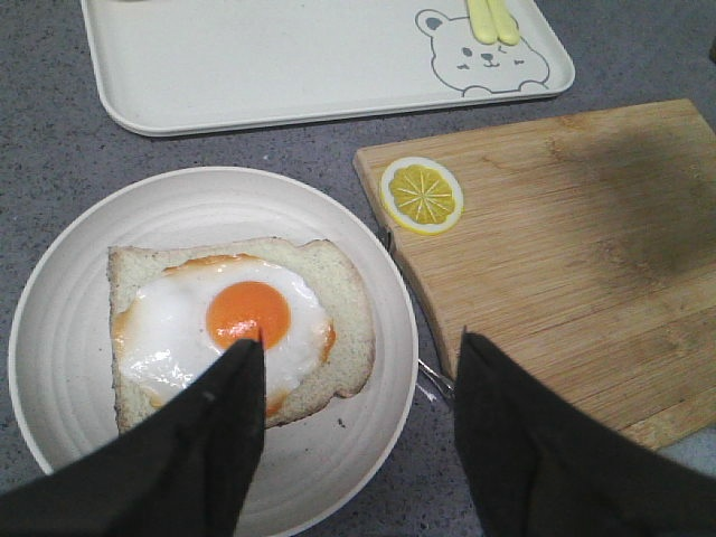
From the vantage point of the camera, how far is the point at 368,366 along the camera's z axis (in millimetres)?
298

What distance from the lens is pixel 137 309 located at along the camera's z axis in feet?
0.884

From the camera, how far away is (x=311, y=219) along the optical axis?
1.099ft

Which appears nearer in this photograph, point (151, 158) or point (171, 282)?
point (171, 282)

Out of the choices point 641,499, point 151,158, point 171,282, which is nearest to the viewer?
point 641,499

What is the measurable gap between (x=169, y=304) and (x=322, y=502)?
0.120 m

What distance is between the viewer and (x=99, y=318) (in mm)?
286

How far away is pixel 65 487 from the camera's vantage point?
0.066 meters

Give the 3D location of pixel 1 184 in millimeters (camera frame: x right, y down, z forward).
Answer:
(-202, -34, 312)

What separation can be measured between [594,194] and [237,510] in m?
0.372

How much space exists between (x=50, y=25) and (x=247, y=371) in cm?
37.1

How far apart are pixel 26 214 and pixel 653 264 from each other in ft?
1.311

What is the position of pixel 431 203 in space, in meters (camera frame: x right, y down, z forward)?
(0.047, -0.027, 0.359)

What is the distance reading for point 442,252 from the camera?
34.7 centimetres

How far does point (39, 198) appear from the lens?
0.314 m

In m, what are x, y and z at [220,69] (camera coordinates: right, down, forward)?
(-0.098, -0.123, 0.391)

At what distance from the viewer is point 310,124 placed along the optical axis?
1.283ft

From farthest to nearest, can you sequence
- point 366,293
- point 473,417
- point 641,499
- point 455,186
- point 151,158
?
point 455,186
point 151,158
point 366,293
point 473,417
point 641,499

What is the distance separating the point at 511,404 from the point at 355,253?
0.794ft

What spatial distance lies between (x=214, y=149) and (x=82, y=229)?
10.5 centimetres

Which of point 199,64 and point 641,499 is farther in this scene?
point 199,64

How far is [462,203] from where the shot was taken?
0.368 meters
